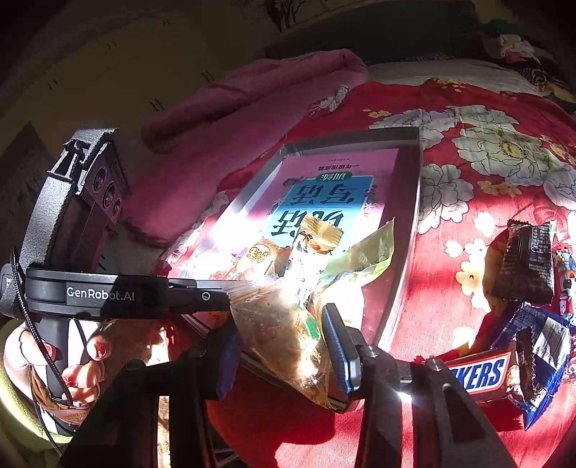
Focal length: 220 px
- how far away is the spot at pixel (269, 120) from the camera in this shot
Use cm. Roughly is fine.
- 46 cm
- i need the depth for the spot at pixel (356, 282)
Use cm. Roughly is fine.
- 12 cm
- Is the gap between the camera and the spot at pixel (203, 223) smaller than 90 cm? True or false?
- true
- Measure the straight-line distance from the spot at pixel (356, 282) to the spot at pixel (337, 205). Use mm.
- 125 mm
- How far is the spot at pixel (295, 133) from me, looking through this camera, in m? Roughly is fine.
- 0.43 m
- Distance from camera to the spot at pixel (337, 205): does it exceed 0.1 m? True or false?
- true
